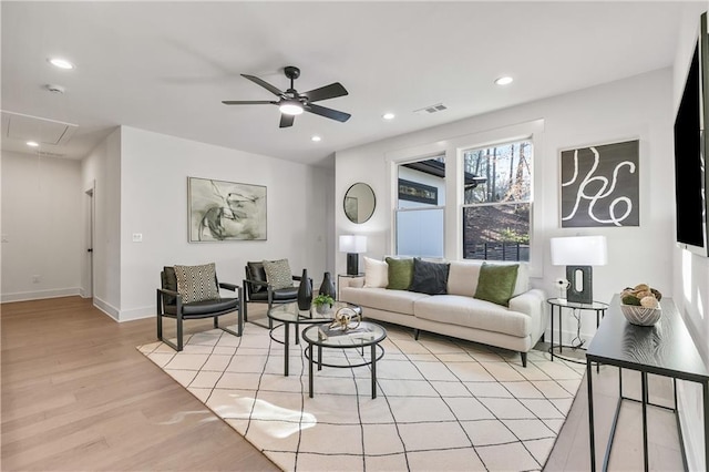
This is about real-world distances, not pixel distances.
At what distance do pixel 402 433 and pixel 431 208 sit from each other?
3.33m

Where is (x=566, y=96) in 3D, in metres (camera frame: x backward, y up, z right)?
(-3.54, 1.48, 2.26)

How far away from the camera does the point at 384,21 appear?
2354 mm

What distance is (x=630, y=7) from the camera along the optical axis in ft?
7.30

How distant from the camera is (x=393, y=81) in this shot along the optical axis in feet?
10.7

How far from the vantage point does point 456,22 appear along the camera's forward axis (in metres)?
2.37

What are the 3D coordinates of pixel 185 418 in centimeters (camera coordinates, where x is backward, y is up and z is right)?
(-214, -117, -109)

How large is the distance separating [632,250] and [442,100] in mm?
2408

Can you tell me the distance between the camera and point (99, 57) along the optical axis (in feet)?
9.04

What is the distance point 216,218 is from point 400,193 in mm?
3031

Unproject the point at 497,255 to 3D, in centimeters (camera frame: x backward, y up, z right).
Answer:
(-413, -24, 178)

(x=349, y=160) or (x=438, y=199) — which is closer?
(x=438, y=199)

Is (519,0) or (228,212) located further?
(228,212)

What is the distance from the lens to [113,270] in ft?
15.6

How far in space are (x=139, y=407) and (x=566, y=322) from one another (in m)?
3.96

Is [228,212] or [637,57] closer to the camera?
[637,57]

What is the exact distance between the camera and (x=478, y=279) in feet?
12.2

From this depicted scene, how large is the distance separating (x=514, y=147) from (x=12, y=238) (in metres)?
8.26

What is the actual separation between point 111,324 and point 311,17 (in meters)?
4.49

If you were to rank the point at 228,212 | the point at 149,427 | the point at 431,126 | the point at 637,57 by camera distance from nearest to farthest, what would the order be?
the point at 149,427, the point at 637,57, the point at 431,126, the point at 228,212

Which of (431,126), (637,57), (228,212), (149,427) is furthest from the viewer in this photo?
(228,212)

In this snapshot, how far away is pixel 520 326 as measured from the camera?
9.52 feet

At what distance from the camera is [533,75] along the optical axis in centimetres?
314
